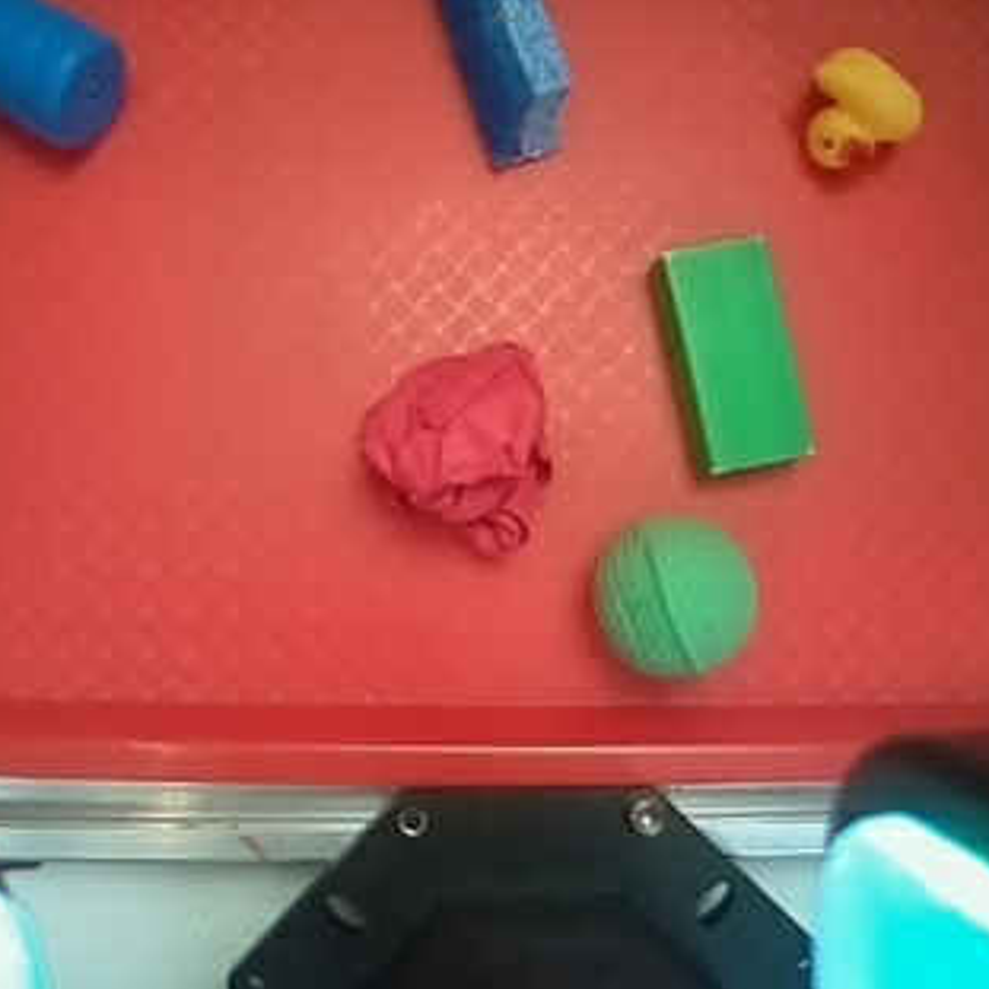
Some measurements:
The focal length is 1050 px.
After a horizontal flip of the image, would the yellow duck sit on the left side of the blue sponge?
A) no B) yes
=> B)
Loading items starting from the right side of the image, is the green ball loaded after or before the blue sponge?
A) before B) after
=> A)
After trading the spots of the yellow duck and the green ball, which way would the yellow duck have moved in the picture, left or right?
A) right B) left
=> B)
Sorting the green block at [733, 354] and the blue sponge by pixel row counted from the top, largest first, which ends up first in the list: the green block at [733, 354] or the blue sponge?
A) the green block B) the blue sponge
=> A)
